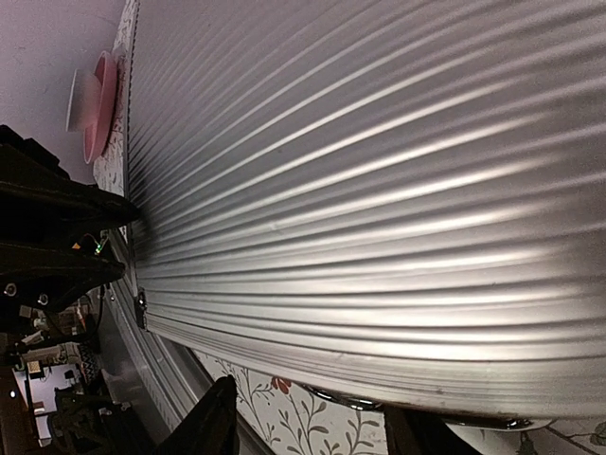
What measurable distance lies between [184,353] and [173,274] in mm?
195

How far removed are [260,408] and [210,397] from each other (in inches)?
4.60

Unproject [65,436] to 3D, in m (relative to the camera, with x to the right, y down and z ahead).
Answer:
(-1.637, 1.442, 1.455)

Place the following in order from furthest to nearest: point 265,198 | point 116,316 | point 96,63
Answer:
point 96,63 > point 116,316 > point 265,198

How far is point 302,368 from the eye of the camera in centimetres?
5.5

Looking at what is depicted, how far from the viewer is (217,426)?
7.1 centimetres

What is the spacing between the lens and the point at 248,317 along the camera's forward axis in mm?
66

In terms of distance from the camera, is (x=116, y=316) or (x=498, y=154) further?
(x=116, y=316)

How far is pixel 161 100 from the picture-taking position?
0.325 feet

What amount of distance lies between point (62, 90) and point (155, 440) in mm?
681

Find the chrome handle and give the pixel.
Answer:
(360, 402)

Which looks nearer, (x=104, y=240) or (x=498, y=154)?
(x=498, y=154)

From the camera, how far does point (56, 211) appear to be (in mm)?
128

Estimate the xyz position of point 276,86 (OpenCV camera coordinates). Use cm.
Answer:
(-0.5, -2.6, 5.6)

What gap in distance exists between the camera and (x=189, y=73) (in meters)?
0.082

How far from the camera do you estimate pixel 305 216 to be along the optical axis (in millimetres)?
53

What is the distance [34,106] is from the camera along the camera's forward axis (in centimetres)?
47.2

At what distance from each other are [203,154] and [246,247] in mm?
28
